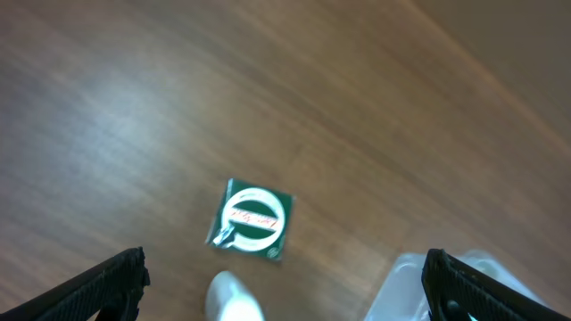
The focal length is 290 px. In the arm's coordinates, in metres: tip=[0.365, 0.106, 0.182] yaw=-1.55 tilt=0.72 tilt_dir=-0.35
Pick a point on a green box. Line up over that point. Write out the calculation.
Green box: at (248, 228)
Spot straight below the gripper: (226, 236)
Offset right in the image ≈ 0.019 m
Offset up in the image ≈ 0.007 m
Image right, in the arm's axes = (cos(yaw), sin(yaw)) = (cos(-1.55), sin(-1.55)) = (0.021, -1.000)
Image up, in the arm's axes = (-sin(yaw), cos(yaw)) = (1.000, 0.021)
Move = offset right × image right + offset up × image up = 0.019 × (0.021, -1.000) + 0.007 × (1.000, 0.021) = (0.007, -0.019) m
Target = tip + move = (0.365, 0.106) + (0.007, -0.019) = (0.372, 0.087) m
Length of the move = √(0.007² + (-0.019)²) = 0.02025 m
Already lined up (within 0.02 m)? 0.02025 ≥ 0.02, so no
